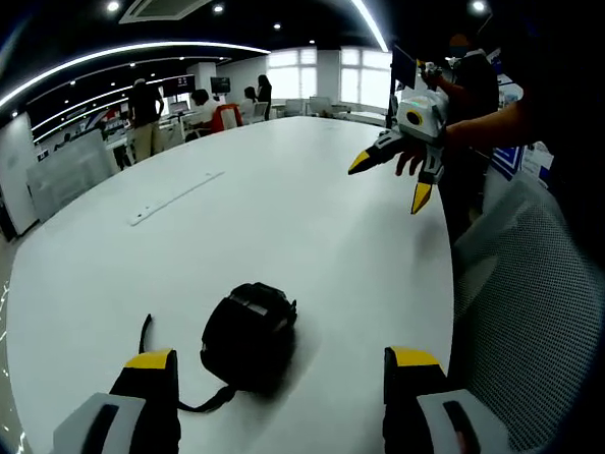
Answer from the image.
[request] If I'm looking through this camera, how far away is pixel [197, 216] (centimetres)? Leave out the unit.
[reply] 38.4
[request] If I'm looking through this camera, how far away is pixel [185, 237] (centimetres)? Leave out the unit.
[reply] 33.2
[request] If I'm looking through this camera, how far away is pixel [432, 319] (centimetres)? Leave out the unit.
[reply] 21.2
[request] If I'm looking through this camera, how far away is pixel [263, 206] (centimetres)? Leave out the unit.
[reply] 41.4
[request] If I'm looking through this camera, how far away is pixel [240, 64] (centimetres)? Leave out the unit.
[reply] 533.8
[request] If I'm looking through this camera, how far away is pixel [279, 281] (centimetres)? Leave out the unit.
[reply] 26.3
